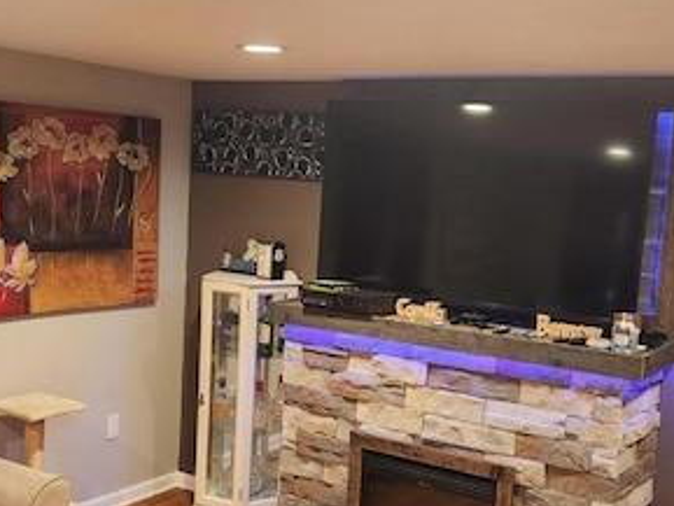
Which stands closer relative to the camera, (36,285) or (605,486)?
(605,486)

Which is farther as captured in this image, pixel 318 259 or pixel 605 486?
pixel 318 259

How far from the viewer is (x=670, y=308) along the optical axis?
3.76 m

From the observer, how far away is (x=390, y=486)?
4023 mm

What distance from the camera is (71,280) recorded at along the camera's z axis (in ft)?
14.3

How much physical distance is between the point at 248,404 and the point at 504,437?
1.41 m

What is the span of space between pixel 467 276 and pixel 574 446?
0.84m

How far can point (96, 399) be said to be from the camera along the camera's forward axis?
4616mm

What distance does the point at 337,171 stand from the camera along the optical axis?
170 inches

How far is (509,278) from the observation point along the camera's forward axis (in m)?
3.89

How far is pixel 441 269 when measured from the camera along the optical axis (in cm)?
406

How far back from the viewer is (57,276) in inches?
169

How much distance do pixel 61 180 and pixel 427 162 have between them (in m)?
1.60

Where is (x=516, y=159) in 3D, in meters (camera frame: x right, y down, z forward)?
(0.71, -0.36, 3.84)

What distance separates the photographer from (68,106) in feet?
14.1

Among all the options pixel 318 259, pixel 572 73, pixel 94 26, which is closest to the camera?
pixel 94 26

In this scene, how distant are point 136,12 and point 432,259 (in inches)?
68.4

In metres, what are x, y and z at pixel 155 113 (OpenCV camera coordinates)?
(-0.89, -0.68, 4.76)

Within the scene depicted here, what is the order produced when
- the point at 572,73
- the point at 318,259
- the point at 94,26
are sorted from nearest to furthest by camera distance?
the point at 94,26 < the point at 572,73 < the point at 318,259

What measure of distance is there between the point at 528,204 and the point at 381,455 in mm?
1199

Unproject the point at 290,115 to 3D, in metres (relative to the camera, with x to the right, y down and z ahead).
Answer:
(-0.22, -0.65, 4.66)

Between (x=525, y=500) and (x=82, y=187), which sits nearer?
(x=525, y=500)

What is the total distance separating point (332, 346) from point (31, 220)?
1.40 m
